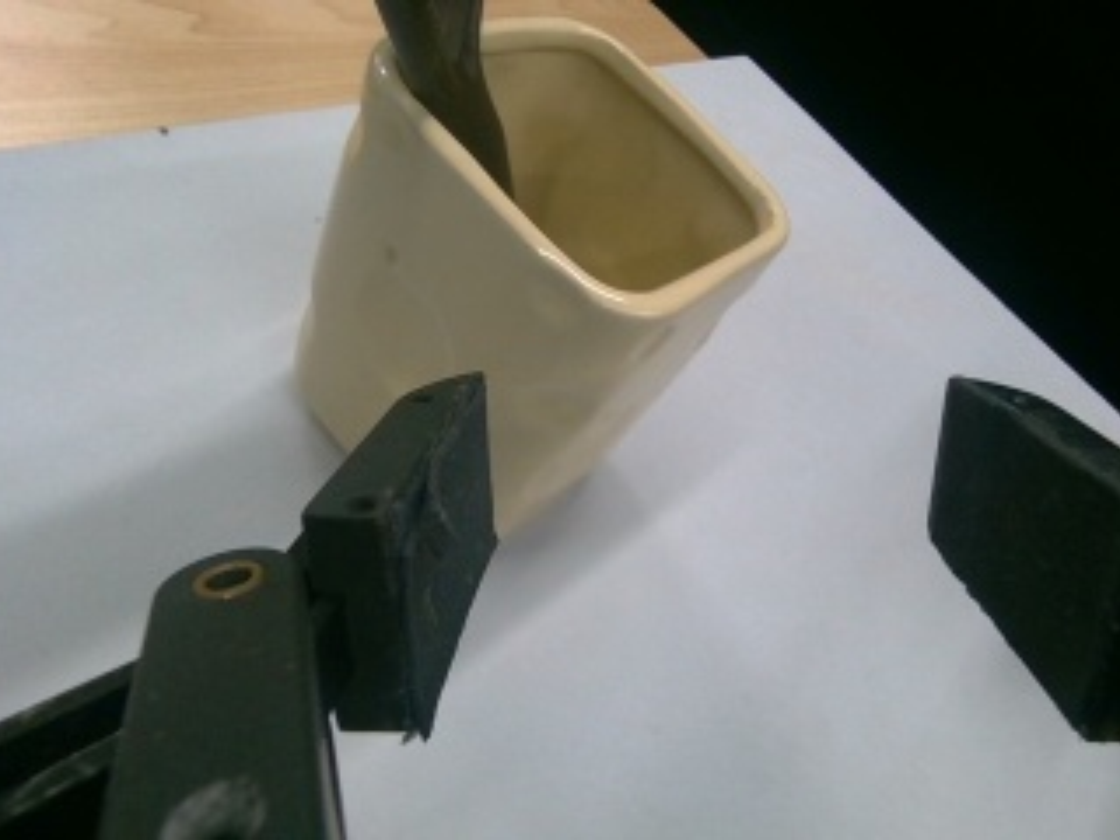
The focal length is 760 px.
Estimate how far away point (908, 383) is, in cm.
38.7
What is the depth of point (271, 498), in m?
0.202
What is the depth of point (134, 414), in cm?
19.8
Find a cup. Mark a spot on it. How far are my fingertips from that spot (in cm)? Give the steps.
Where the fingertips would meet: pixel (705, 433), depth: about 11.2 cm
Cup: pixel (561, 288), depth: about 13.9 cm
Ahead = object depth - fingertip depth = 13.9 - 11.2 = 2.7 cm
Right of the fingertips: about -2.4 cm
Down from the fingertips: about -2.6 cm
Straight-line distance = sqrt(ahead^2 + right^2 + down^2) = sqrt(2.7^2 + (-2.4)^2 + (-2.6)^2) = 4.5 cm
